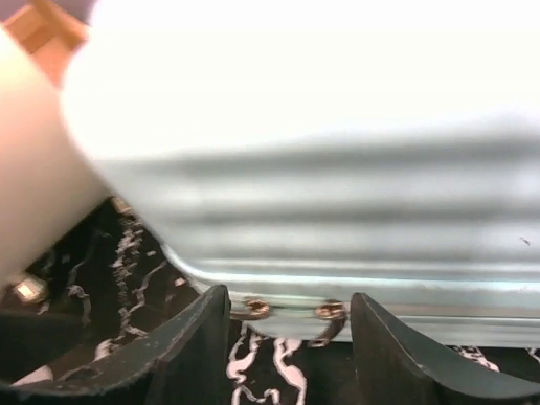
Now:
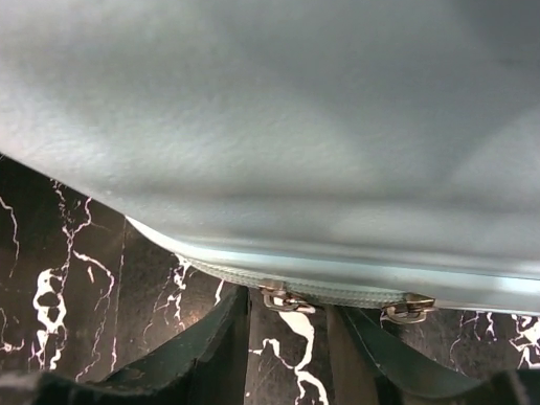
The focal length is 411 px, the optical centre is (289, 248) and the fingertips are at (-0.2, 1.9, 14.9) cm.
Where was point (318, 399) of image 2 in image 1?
out of view
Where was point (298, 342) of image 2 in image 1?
[293, 392]
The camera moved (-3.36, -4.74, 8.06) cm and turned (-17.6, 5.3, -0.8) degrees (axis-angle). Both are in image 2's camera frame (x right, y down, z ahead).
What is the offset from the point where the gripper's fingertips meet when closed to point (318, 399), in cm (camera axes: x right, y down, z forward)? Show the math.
Match in image 1: out of view, so can't triangulate
Depth by eye ≈ 24.4 cm
Right of the camera = (x - centre x) × depth / focal length = (318 - 289) × 24.4 / 411 = 1.7 cm
Down from the camera = (y - centre y) × depth / focal length = (399 - 248) × 24.4 / 411 = 9.0 cm
Offset = (right, down, depth) - fingertips = (1.7, 9.0, 24.4) - (-0.2, 1.9, 14.9) = (1.9, 7.1, 9.5) cm
Is that point where the fingertips would close? no
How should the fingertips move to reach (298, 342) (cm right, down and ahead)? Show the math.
Match in image 1: (293, 392)
Lens distortion: small
With the camera's turn undone = (293, 392) rotated by (17.6, -5.3, 0.8) degrees = (254, 260)
Disparity in y = 260 - 342 = -82 px
Pixels from centre = 260 - 248 = 12 px
Depth = (focal length × move down - pixels from centre × move ahead) / disparity = (411 × (-4.74) - 12 × 8.06) / (-82) = (-1948.14 - 96.72) / (-82) = -2044.86 / (-82) = 24.9 cm
Right of the camera = (x - centre x) × depth / focal length = (298 - 289) × 24.9 / 411 = 0.5 cm
Down from the camera = (y - centre y) × depth / focal length = (342 - 248) × 24.9 / 411 = 5.7 cm
Offset = (right, down, depth) - fingertips = (0.5, 5.7, 24.9) - (-0.2, 1.9, 14.9) = (0.7, 3.8, 10.0) cm
Is that point where the fingertips would close? no
